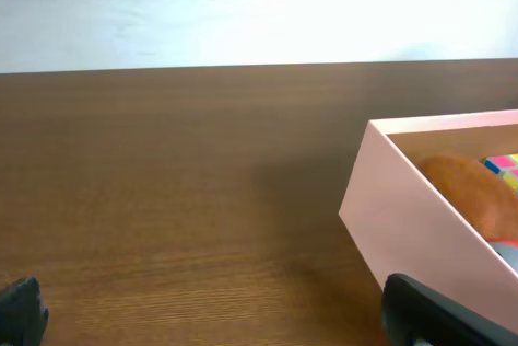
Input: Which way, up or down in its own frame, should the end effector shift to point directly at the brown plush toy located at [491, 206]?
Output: Shift down.
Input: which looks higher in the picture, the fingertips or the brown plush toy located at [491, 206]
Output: In the picture, the brown plush toy located at [491, 206] appears higher than the fingertips.
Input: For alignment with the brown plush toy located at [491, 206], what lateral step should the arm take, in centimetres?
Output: From here, 18.0 cm to the right.
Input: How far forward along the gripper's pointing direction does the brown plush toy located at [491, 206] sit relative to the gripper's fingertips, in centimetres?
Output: Roughly 12.4 cm ahead of the tips.
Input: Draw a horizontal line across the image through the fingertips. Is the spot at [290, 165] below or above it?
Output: The spot at [290, 165] appears above the fingertips in the image.
